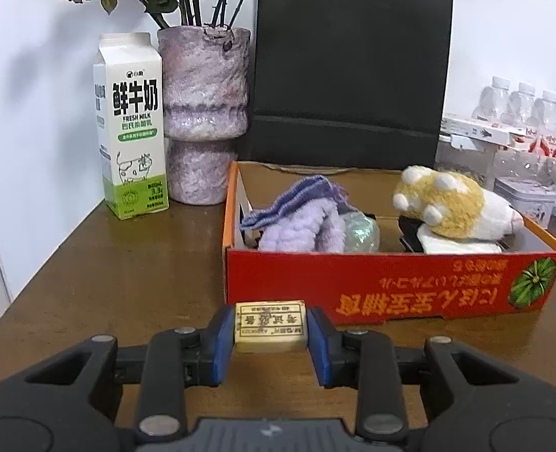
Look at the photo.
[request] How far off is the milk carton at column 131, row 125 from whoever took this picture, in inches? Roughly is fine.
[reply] It's 17in away.
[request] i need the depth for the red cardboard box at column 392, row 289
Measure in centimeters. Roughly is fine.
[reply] Its depth is about 29cm.
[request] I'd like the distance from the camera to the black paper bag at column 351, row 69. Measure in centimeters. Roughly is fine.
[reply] 45cm from the camera.
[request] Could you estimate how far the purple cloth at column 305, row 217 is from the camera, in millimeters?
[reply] I'd say 318mm.
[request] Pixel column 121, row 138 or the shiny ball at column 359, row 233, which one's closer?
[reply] the shiny ball at column 359, row 233
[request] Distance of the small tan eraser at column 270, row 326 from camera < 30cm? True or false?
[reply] True
